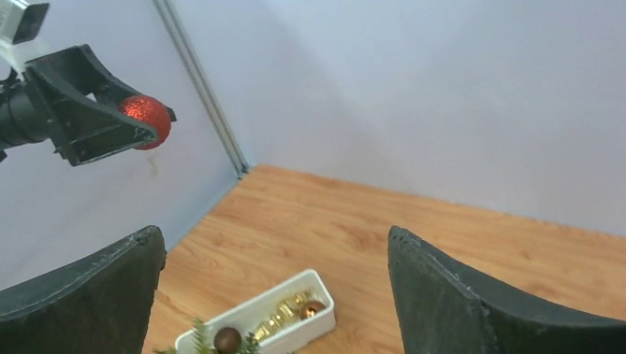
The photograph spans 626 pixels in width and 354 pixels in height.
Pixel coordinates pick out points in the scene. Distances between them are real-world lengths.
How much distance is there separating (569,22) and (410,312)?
1.825 feet

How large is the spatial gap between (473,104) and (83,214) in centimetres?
80.6

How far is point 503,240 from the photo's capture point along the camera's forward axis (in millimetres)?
723

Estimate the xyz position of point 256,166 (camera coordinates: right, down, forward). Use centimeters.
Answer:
(-16.2, -2.9, 113.7)

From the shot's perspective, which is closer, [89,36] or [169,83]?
[89,36]

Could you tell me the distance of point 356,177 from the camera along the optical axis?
0.947 metres

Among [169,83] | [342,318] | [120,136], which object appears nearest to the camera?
[120,136]

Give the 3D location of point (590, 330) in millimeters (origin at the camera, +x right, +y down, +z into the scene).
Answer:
(32, 18, 48)

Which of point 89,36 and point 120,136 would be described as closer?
point 120,136

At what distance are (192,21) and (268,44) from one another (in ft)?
0.717

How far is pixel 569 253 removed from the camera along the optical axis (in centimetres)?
67.1

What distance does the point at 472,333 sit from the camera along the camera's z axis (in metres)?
0.079

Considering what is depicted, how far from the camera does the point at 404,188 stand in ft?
2.890

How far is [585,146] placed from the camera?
61.5 centimetres

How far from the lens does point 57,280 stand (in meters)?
0.088

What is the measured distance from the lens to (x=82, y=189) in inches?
32.85

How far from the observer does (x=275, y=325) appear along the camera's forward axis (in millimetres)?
688

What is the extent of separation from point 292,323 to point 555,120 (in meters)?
0.523

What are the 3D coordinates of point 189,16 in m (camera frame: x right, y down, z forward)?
(-0.283, -0.367, 0.907)

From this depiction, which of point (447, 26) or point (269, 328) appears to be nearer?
point (447, 26)

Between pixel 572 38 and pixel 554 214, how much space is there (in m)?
0.312

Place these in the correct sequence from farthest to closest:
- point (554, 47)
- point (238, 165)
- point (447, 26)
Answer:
point (238, 165) → point (447, 26) → point (554, 47)

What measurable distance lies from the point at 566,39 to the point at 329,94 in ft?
1.345
